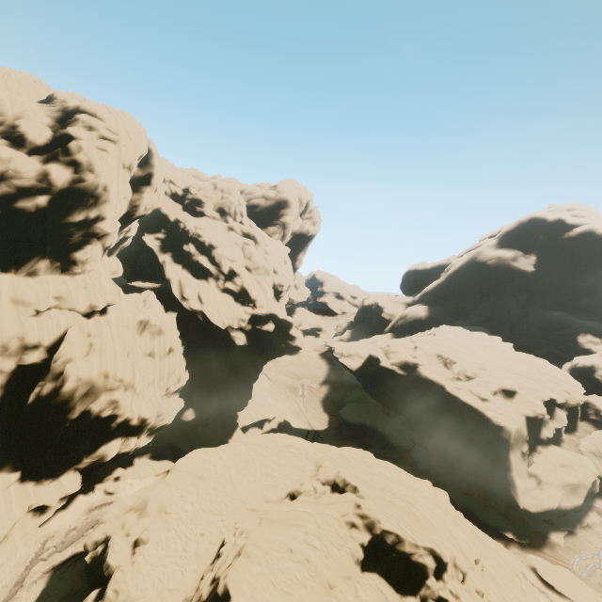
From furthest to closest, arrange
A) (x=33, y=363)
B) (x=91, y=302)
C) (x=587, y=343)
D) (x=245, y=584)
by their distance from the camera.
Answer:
(x=587, y=343) > (x=91, y=302) > (x=33, y=363) > (x=245, y=584)

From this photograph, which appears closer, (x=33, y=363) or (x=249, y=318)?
(x=33, y=363)

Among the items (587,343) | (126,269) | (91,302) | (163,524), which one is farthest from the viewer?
(587,343)

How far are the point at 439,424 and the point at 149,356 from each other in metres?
39.3

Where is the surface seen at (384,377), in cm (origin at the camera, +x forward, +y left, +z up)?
(4962, -1372, -1264)

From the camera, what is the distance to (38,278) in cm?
2652

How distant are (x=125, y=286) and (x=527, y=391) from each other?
62.8m

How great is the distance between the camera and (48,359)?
24.4 metres

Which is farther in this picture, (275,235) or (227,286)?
(275,235)

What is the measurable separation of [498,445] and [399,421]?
1913 cm

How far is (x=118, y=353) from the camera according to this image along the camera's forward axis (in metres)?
28.7

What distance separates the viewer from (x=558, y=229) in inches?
2891

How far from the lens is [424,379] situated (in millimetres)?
44750

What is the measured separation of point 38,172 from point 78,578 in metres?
31.5

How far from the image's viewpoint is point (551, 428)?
38.4m

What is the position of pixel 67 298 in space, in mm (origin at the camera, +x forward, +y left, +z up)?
(27094, 21040, 212)

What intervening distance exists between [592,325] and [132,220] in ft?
259

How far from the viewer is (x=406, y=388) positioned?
47469mm

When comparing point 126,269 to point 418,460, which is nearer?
point 418,460

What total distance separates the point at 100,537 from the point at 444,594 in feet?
71.4

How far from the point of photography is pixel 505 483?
3384 centimetres

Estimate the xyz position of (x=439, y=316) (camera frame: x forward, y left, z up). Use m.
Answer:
(71.19, -32.81, -3.67)

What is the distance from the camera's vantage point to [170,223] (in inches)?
2098
